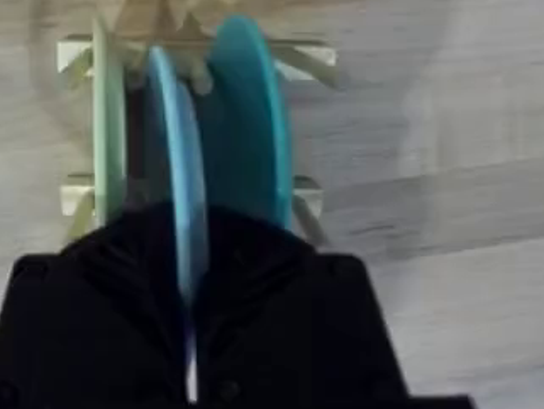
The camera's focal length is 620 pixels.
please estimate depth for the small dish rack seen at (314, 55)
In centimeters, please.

approx. 29.3 centimeters

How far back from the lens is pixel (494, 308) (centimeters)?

approx. 36.2 centimeters

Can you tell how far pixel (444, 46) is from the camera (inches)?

approx. 12.1 inches

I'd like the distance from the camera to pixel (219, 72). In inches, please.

approx. 9.1 inches

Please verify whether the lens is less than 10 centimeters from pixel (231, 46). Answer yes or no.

no

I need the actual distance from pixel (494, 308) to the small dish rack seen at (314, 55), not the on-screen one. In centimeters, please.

approx. 17.5 centimeters

